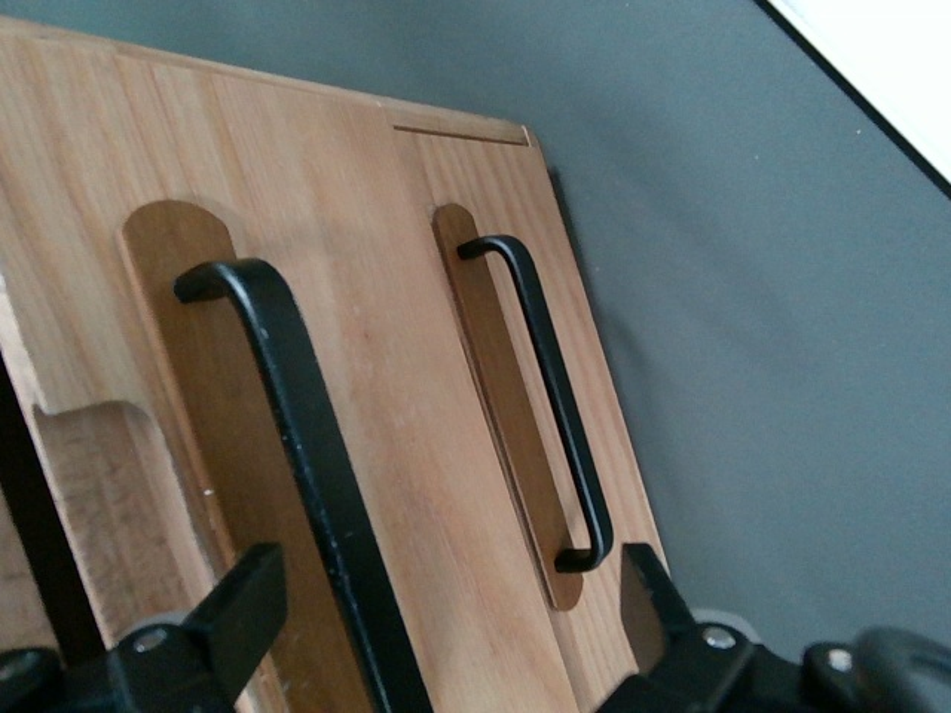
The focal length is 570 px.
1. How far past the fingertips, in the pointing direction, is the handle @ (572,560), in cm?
11.8
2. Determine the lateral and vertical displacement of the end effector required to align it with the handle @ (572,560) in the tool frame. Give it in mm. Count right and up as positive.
(+53, -62)
